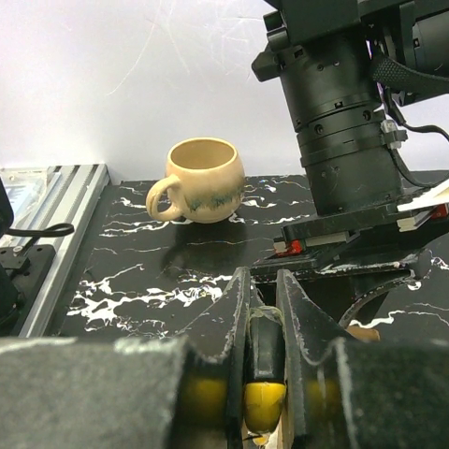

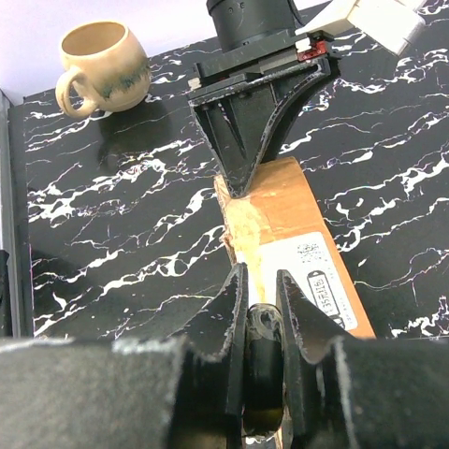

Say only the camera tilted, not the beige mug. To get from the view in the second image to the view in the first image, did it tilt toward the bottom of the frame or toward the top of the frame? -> toward the top of the frame
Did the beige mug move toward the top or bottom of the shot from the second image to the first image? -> bottom
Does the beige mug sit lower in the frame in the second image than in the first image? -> no
